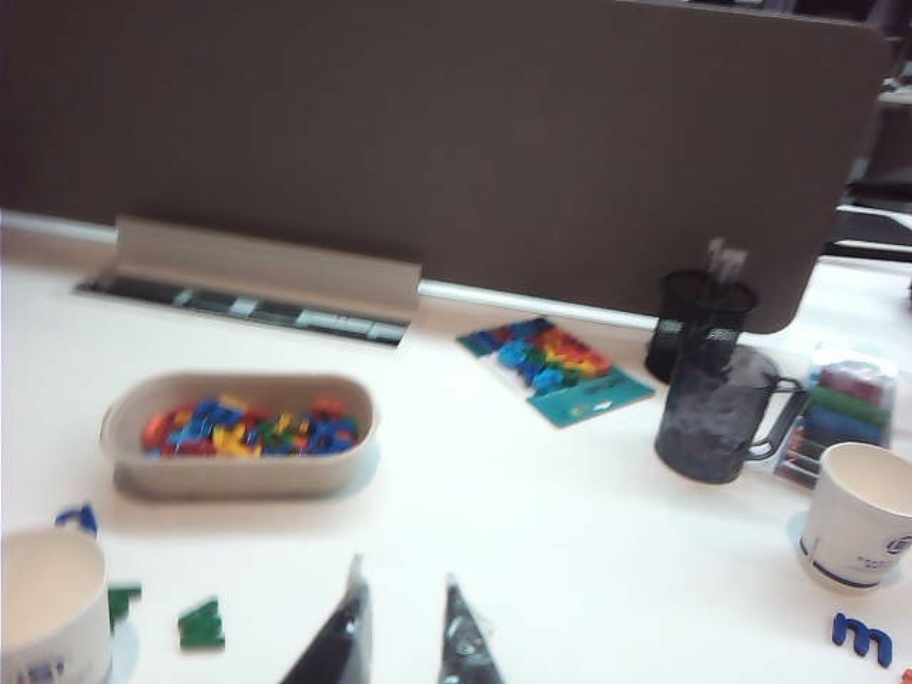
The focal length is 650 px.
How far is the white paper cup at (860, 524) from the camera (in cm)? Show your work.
True size ≈ 10.0 cm
Edges: (843, 589), (881, 448)
Apparent size = √((881 − 843)² + (589 − 448)²) = 146 px
Depth = focal length × true size / apparent size = 650 × 10.0 / 146 = 44.5 cm
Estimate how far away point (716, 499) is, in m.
0.519
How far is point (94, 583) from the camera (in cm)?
31.4
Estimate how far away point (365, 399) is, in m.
0.515
